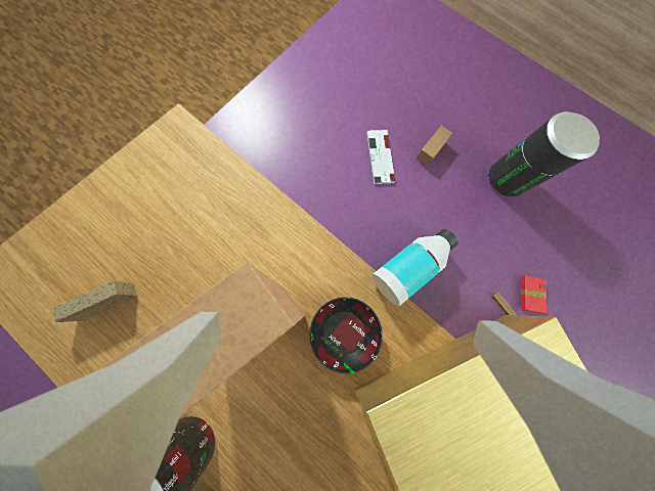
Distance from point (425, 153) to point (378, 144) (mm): 76 mm
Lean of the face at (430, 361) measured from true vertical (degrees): 0°
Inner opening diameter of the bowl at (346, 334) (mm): 91 mm
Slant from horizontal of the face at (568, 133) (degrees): 0°
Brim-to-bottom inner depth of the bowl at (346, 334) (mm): 21 mm
